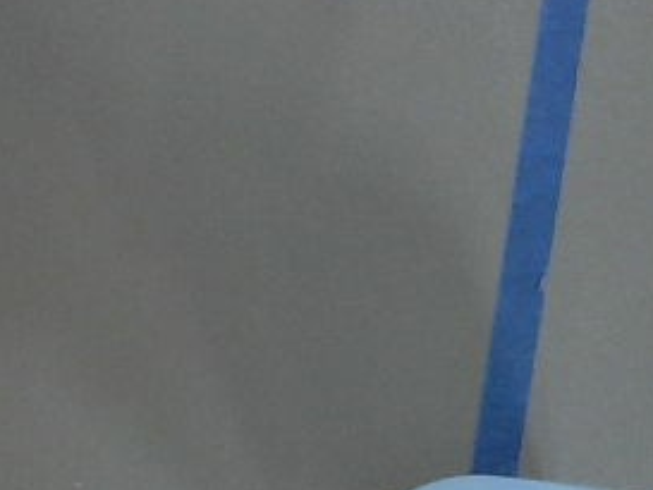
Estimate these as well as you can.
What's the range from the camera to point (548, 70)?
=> 9.2 inches
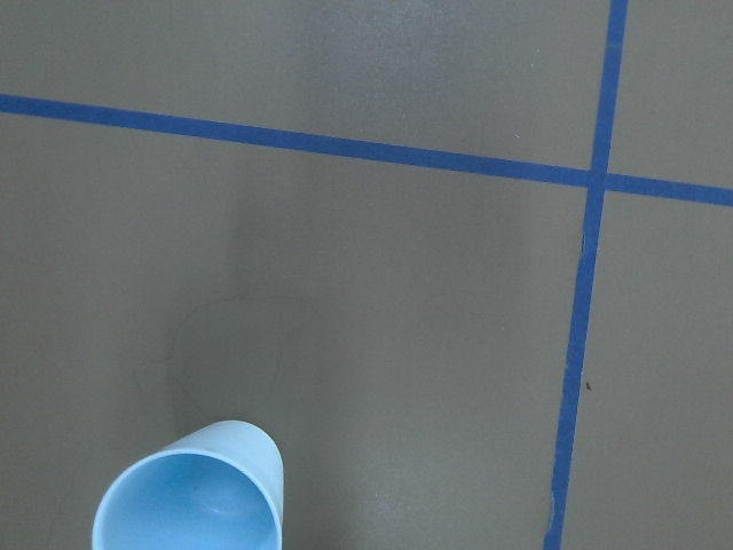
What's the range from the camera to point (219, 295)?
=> 11.9 inches
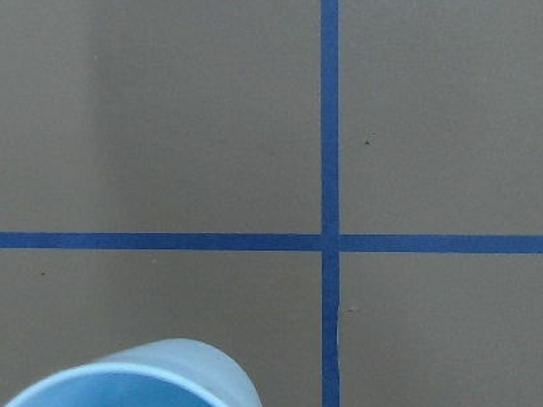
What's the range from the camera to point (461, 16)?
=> 13.8 inches
